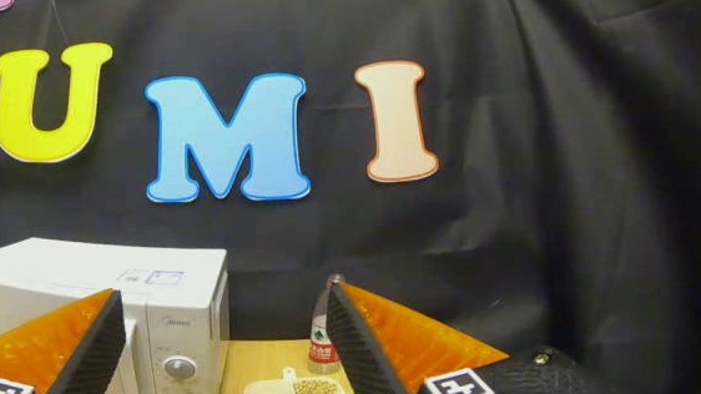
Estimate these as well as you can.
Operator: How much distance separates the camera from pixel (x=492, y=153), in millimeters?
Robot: Roughly 939 mm
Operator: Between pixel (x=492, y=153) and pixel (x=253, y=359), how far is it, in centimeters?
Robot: Roughly 72.4 cm
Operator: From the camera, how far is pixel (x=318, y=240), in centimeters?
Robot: Roughly 87.9 cm
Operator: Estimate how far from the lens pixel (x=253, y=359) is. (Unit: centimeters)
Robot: Roughly 70.1 cm
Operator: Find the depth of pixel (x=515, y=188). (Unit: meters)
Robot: Roughly 0.931 m
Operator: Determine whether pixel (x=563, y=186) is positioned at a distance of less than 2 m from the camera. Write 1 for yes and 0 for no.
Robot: 1
